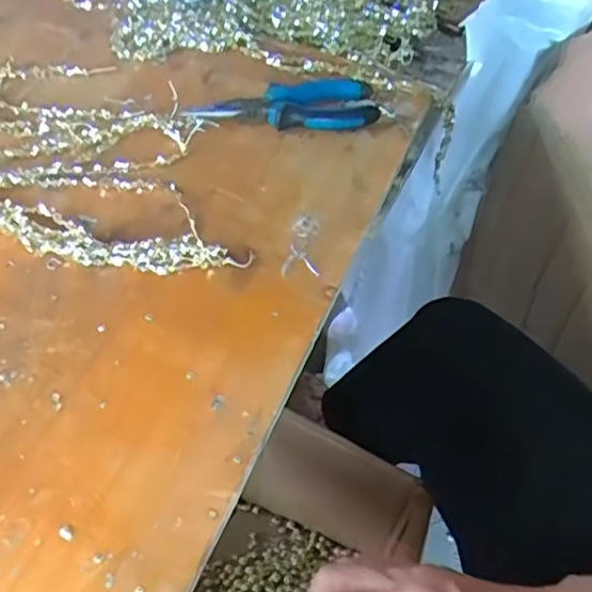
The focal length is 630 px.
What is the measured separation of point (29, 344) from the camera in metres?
0.378

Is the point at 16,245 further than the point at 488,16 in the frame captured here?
No

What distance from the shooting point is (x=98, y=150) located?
478 millimetres

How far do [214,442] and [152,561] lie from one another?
0.069 m

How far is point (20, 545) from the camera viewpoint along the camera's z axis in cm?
30.6

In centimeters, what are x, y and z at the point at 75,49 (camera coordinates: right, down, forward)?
(-19.5, -21.7, 55.5)

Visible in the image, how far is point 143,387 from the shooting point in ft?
1.193

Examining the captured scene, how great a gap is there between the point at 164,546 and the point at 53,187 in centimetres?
27.4

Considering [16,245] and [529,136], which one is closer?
[16,245]

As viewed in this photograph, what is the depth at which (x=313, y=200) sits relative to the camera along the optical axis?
18.15 inches

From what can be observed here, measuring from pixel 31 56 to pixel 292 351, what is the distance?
37.6cm

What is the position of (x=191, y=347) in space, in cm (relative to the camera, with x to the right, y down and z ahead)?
(-6.4, 3.1, 38.0)

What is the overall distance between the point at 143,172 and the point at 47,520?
258mm

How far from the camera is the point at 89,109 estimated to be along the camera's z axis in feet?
1.686

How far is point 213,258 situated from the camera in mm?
417

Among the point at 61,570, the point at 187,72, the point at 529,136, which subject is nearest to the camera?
the point at 61,570

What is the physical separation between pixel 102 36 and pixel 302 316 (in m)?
0.340

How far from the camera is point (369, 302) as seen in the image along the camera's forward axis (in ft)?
2.924

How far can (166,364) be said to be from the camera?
1.223ft

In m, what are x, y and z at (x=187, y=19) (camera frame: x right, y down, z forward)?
(-0.097, -0.246, 0.561)

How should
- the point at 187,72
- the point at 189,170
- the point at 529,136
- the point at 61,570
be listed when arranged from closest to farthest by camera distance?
the point at 61,570, the point at 189,170, the point at 187,72, the point at 529,136

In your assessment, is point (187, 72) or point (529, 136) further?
point (529, 136)

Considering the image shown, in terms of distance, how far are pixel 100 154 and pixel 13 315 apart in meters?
0.150
